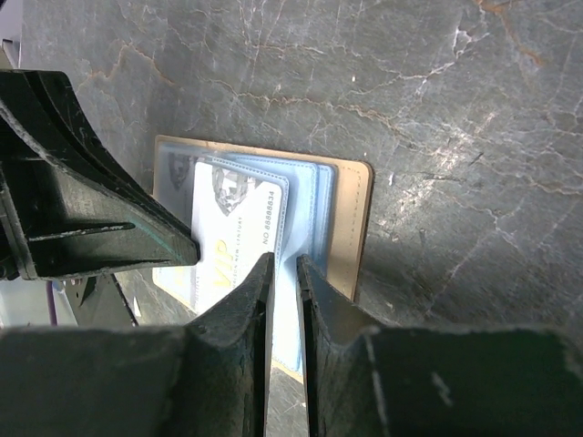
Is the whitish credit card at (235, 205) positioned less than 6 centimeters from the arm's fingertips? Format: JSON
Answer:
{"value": true}
